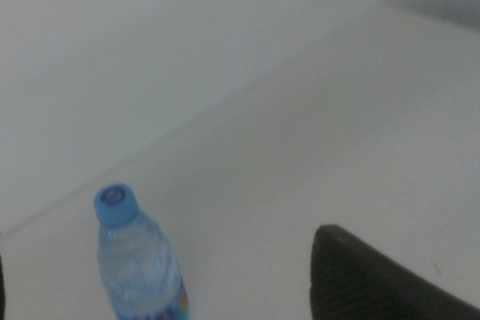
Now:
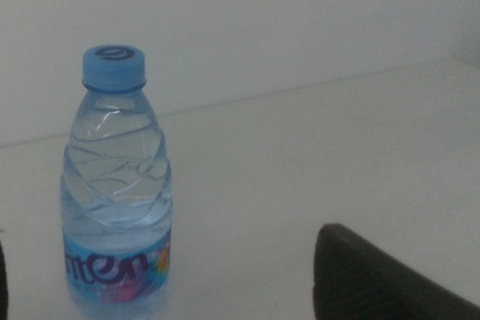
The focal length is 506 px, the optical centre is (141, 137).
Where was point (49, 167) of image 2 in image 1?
[80, 223]
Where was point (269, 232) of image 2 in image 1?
[255, 240]
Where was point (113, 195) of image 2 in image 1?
[139, 283]
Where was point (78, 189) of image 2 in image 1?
[115, 284]
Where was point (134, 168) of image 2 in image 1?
[148, 264]
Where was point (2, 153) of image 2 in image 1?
[41, 220]
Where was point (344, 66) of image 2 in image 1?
[293, 50]
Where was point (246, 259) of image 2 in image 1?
[242, 268]
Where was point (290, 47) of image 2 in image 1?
[243, 54]
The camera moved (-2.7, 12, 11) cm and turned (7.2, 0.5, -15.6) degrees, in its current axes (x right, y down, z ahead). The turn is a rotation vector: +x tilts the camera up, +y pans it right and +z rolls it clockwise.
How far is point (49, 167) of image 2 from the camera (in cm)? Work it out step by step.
Match in image 1: (80, 223)
Lens distortion: small
Corrected for the turn = (80, 223) rotated by (-7.2, -0.5, 15.6) degrees = (44, 269)
Disparity in y = 269 − 167 = 102 px
Pixels from centre = 269 − 137 = 132 px
Depth = (focal length × move down − pixels from centre × move ahead) ÷ disparity = (506 × 12 − 132 × 11) ÷ 102 = (6072 − 1452) ÷ 102 = 4620 ÷ 102 = 45.3 cm
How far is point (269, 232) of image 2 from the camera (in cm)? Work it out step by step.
Match in image 1: (255, 240)
Lens distortion: small
Corrected for the turn = (255, 240) rotated by (-7.2, -0.5, 15.6) degrees = (213, 335)
Disparity in y = 335 − 232 = 103 px
Pixels from centre = 335 − 137 = 198 px
Depth = (focal length × move down − pixels from centre × move ahead) ÷ disparity = (506 × 12 − 198 × 11) ÷ 103 = (6072 − 2178) ÷ 103 = 3894 ÷ 103 = 37.8 cm
